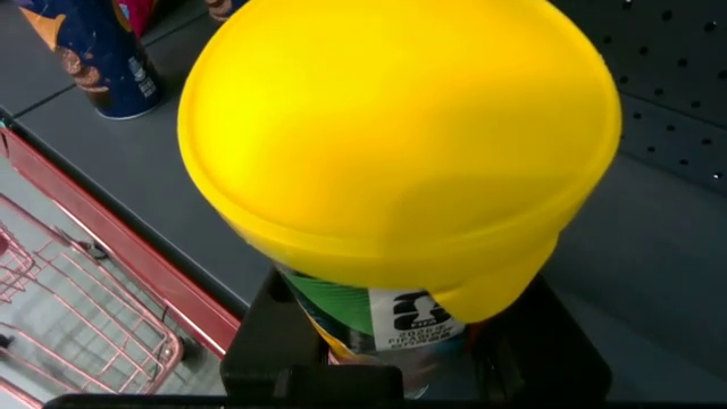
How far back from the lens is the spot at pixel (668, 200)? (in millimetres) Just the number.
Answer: 298
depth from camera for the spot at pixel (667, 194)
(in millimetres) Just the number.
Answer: 301
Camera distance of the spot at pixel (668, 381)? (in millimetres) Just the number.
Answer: 222
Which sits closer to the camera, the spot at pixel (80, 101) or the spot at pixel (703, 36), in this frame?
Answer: spot at pixel (703, 36)
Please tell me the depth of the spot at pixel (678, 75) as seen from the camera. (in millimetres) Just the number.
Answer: 267
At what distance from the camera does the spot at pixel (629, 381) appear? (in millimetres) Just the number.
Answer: 222
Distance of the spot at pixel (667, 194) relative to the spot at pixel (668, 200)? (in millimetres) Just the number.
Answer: 6
